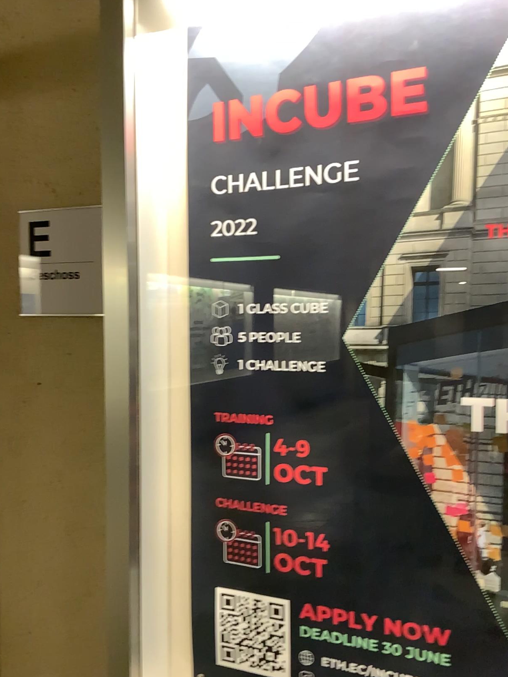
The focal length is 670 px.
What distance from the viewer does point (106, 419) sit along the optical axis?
1.09 metres

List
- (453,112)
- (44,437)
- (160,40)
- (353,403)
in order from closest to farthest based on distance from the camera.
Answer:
(453,112), (353,403), (160,40), (44,437)

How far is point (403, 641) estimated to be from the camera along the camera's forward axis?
3.38ft

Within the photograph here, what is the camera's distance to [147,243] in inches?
46.3

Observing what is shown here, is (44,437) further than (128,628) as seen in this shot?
Yes

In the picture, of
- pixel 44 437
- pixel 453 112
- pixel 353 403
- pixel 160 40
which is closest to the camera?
pixel 453 112

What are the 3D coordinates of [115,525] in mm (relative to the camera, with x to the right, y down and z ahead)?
(-230, 312, 1113)

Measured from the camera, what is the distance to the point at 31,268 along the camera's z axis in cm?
137

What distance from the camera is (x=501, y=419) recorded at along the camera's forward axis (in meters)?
0.96

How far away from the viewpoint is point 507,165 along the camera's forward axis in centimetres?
94

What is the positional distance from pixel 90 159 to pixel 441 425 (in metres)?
0.81

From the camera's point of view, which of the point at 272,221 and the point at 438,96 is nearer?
the point at 438,96

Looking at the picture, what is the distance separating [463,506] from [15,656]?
3.36 ft

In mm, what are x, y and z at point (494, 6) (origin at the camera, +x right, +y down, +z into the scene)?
(340, -469, 947)

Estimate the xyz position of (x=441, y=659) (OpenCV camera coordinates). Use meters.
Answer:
(0.29, 0.49, 1.00)

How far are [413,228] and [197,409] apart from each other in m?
0.48

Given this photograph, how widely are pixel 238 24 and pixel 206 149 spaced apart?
0.20 metres

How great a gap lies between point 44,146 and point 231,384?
63cm

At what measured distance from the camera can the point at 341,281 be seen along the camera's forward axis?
106cm

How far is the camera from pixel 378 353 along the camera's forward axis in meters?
1.03

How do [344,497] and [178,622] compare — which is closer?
[344,497]

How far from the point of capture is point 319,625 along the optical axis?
1093 millimetres

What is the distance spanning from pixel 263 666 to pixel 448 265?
0.74 metres
